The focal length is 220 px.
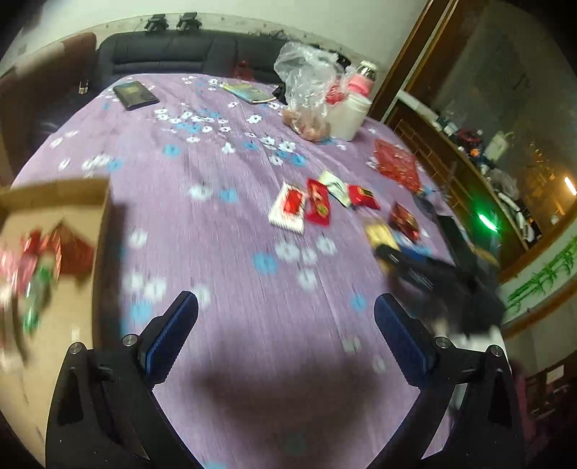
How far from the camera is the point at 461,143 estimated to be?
809mm

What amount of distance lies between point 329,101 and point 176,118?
0.279 meters

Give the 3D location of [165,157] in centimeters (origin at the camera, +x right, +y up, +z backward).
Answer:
(-15.9, 10.5, -25.1)

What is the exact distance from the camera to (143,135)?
26.3 cm

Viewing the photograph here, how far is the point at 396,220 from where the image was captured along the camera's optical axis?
303 mm

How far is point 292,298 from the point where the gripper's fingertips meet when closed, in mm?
75

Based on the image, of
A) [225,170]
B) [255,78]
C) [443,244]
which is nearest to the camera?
[225,170]

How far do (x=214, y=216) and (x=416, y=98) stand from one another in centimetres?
160.8

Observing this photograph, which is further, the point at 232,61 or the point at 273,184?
the point at 232,61

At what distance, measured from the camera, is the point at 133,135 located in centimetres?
25.6

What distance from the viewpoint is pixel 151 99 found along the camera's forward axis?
0.327m

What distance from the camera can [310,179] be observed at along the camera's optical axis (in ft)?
1.006

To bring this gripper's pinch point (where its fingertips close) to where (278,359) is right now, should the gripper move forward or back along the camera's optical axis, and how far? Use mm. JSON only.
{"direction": "forward", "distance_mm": 33}

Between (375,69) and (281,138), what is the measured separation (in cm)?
33.8

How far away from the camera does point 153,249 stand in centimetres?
18.1

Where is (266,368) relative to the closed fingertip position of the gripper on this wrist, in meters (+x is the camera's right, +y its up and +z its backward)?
(-0.015, -0.071, -0.025)

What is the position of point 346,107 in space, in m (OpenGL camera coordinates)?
(0.121, 0.256, -0.379)

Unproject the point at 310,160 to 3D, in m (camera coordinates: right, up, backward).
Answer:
(0.039, 0.121, -0.339)

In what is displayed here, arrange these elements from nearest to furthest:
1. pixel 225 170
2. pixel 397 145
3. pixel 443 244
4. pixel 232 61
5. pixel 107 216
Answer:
1. pixel 107 216
2. pixel 225 170
3. pixel 443 244
4. pixel 397 145
5. pixel 232 61

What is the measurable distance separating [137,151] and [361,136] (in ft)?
1.607

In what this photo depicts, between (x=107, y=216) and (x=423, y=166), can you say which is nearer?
(x=107, y=216)

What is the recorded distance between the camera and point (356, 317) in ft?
0.686

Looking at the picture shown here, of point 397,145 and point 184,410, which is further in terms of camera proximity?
point 397,145

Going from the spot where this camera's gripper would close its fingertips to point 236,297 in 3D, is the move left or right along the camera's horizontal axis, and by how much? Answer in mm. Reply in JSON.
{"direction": "left", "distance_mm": 43}

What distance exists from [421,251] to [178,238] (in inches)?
13.57

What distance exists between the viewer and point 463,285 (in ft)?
0.463

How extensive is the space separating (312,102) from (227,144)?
0.174 m
